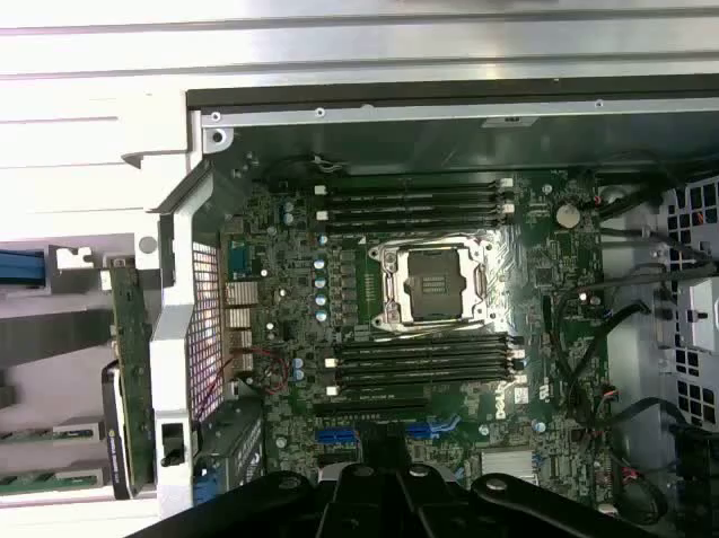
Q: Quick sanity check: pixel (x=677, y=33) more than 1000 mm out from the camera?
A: No
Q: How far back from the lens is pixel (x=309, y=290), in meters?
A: About 0.360 m.
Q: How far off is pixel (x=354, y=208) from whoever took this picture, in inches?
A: Estimated at 14.3 in.
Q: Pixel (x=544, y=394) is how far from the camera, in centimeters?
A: 36.2 cm, roughly.
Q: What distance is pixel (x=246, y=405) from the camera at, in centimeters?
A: About 33.8 cm from the camera.
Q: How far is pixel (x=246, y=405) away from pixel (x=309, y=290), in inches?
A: Close to 4.0 in.
